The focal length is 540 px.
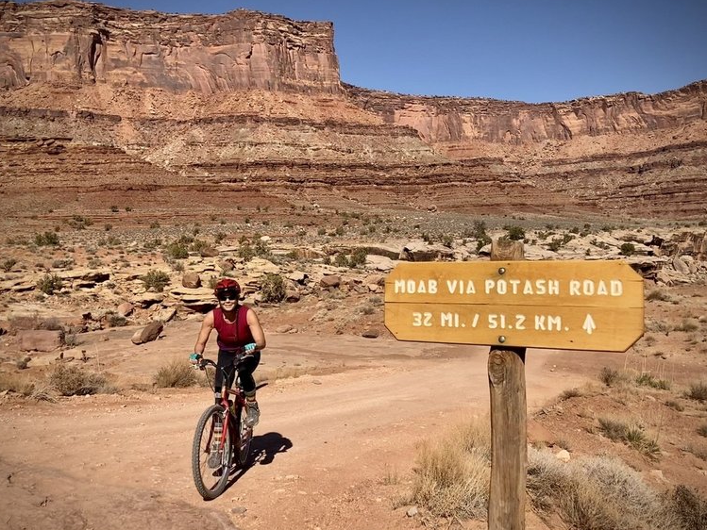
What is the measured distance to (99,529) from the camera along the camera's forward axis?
4095 mm

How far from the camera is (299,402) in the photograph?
8382mm

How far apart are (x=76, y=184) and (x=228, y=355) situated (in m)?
58.0

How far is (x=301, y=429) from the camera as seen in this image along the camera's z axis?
680cm

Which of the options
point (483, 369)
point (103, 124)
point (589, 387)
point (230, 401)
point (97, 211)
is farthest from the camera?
point (103, 124)

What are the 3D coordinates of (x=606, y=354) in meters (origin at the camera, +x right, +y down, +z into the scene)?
(6.58, 2.32, 14.04)

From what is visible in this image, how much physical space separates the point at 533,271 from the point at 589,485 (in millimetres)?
3157

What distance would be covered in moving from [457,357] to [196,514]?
976 cm

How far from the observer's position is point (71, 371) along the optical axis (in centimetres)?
892

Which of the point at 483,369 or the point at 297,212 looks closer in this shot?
the point at 483,369

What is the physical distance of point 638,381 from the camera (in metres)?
10.5

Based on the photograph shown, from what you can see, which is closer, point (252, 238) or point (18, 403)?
point (18, 403)

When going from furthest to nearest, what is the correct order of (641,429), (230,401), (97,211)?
(97,211)
(641,429)
(230,401)

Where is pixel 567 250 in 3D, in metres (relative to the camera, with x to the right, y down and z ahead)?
(12.39, -0.85, 31.16)

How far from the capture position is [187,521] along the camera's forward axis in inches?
168

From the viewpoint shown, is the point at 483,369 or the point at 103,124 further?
the point at 103,124

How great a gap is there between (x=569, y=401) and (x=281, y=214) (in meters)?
46.5

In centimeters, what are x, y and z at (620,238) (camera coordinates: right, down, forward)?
(1842, -186, 3717)

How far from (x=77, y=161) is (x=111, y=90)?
24.8m

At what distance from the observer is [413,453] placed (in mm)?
5985

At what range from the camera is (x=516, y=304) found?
3111 mm

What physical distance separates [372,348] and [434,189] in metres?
57.2

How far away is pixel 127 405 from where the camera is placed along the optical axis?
8.02 metres
